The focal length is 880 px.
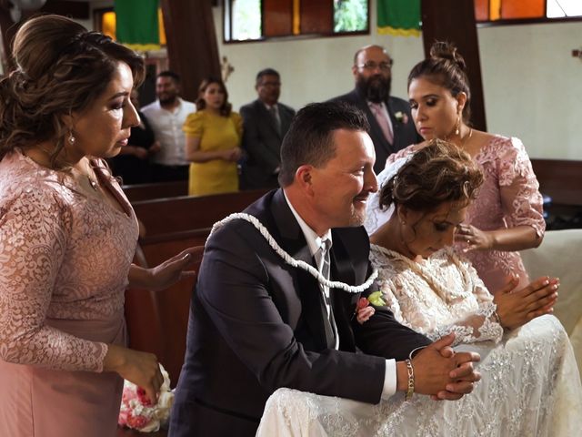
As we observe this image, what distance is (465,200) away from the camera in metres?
2.43

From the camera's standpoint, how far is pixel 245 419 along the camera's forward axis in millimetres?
1938

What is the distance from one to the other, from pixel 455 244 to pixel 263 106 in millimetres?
4671

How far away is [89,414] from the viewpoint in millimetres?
1973

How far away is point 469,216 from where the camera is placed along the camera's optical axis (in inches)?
123

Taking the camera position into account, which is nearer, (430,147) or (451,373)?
(451,373)

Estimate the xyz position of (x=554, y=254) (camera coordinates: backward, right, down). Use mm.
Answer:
(-3592, 1073, 146)

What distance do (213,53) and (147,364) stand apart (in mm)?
6493

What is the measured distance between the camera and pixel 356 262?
216cm

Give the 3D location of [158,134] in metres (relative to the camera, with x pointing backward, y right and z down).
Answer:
(-6.99, -1.05, -0.67)

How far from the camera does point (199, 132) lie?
6.23 m

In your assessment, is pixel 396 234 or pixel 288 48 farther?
pixel 288 48

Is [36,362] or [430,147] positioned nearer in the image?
[36,362]

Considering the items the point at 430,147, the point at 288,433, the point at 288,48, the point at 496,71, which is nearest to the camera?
the point at 288,433

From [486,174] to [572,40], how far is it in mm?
7079

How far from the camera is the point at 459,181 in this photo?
95.0 inches

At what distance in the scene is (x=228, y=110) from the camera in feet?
21.2

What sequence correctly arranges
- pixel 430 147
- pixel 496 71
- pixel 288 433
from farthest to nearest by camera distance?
pixel 496 71 > pixel 430 147 > pixel 288 433

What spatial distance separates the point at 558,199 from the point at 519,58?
5.56 feet

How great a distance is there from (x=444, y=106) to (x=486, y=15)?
743cm

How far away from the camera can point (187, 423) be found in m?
1.98

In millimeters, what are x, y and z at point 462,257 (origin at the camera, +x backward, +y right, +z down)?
(-2709, 527, 119)

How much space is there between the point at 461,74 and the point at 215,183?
11.1ft
